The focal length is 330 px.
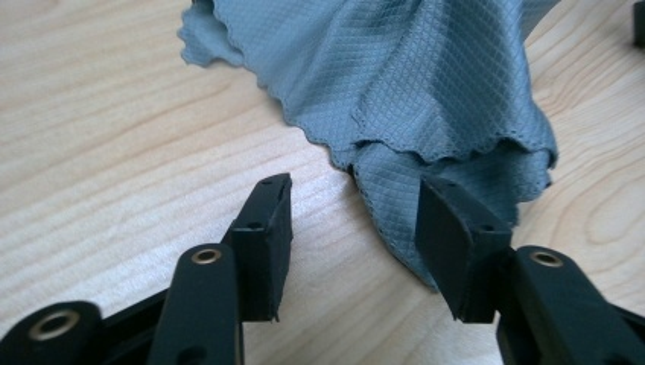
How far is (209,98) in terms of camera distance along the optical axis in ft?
0.452

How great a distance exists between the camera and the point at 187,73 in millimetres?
144

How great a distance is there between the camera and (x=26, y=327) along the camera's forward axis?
0.051 metres

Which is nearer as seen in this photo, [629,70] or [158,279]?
[158,279]

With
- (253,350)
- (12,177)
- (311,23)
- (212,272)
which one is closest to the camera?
(212,272)

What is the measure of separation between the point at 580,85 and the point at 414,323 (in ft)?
0.477

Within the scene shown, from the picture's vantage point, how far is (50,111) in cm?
12.8

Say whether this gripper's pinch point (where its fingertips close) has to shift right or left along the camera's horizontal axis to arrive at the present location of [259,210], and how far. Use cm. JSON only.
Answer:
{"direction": "left", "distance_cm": 2.4}

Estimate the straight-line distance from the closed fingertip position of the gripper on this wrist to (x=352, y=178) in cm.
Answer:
1.3

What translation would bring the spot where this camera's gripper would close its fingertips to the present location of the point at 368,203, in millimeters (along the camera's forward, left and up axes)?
(2, -7, 0)

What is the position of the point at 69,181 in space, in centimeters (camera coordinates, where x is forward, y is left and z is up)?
(11.4, 8.8, 0.0)

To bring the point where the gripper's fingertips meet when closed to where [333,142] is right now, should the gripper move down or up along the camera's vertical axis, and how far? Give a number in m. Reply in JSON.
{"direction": "up", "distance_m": 0.023}

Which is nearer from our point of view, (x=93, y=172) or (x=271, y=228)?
(x=271, y=228)

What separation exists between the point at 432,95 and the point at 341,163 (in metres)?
0.049

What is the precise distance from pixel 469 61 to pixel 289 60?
0.075 meters

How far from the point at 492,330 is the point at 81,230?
0.133 m

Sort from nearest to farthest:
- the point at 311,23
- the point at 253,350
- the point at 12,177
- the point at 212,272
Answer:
the point at 212,272, the point at 253,350, the point at 12,177, the point at 311,23

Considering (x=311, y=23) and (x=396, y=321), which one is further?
(x=311, y=23)

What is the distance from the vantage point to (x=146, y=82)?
14.0 centimetres

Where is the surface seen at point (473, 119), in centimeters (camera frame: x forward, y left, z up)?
(11.4, -5.2, 2.2)

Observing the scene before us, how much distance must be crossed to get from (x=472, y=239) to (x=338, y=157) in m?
0.068

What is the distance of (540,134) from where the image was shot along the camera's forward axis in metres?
0.101

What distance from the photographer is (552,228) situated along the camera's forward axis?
119 millimetres

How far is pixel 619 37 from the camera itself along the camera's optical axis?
0.598 ft

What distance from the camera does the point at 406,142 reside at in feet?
0.414

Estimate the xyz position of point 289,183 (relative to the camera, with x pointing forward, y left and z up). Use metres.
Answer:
(0.095, 0.009, 0.000)

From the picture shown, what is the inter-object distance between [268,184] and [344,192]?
0.122 ft
